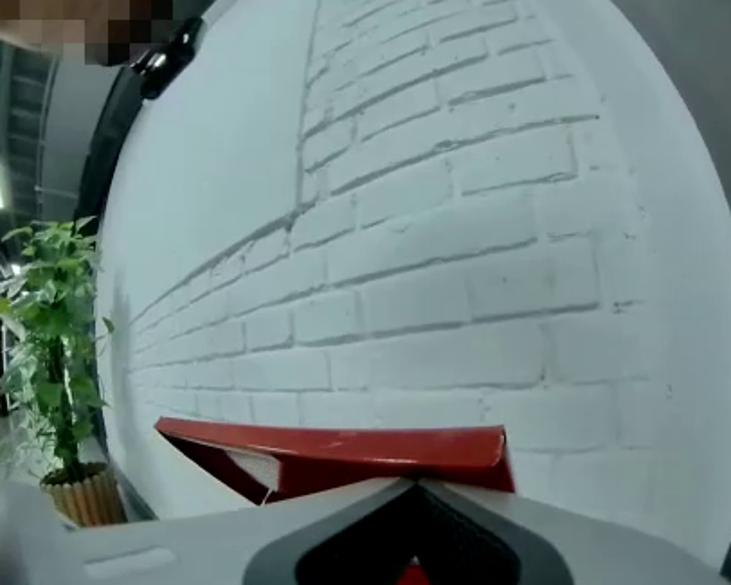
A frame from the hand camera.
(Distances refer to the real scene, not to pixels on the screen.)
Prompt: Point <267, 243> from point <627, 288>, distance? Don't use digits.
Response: forty-six centimetres

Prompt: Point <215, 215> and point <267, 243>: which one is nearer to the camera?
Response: point <267, 243>

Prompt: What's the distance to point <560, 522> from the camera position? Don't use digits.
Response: five centimetres

